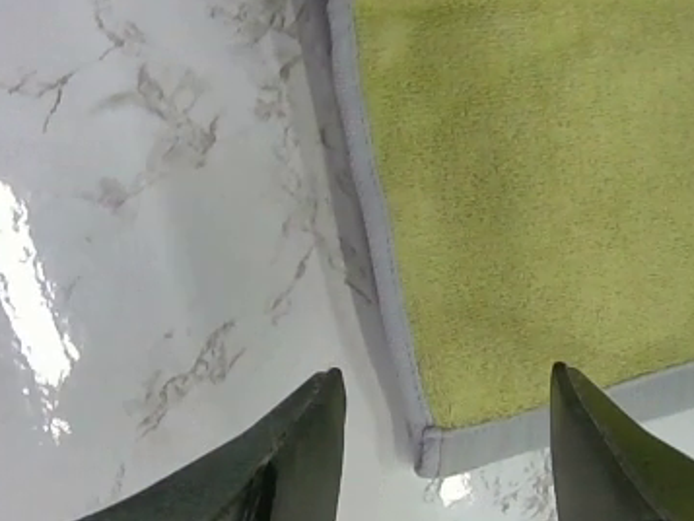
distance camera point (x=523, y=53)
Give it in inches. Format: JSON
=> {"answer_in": 9.2}
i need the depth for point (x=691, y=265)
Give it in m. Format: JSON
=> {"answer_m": 0.258}
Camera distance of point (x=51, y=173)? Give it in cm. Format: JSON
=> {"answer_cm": 21.2}
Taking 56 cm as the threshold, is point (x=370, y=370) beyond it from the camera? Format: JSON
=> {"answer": false}
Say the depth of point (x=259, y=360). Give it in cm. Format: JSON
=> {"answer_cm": 23.0}
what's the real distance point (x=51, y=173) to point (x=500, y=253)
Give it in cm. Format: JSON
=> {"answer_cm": 13.0}
